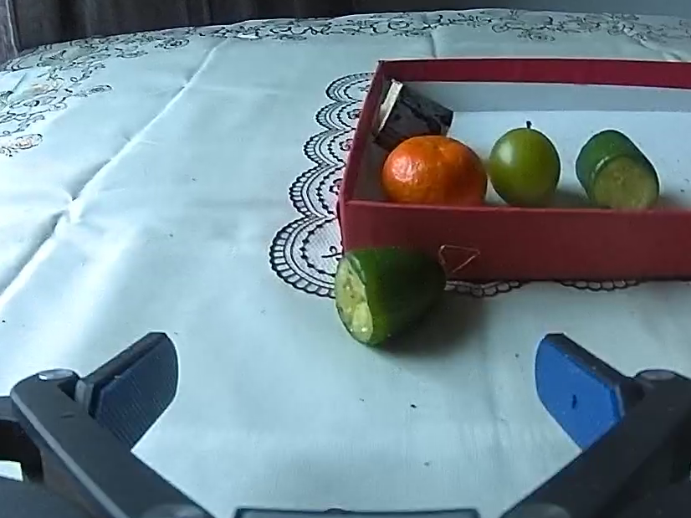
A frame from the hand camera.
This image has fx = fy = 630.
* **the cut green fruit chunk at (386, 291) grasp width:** 3.6 cm.
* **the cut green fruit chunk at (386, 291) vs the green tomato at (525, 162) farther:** The green tomato.
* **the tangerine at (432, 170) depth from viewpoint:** 25.4 cm.
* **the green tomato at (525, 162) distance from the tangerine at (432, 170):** 4.5 cm.
